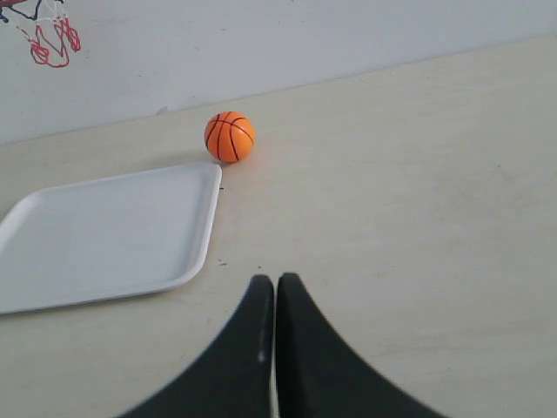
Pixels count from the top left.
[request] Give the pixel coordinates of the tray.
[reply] (52, 288)
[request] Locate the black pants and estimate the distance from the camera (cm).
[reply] No black pants in view.
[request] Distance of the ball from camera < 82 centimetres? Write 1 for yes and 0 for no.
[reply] 1
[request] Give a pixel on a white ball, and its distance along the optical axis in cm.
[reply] Not visible.
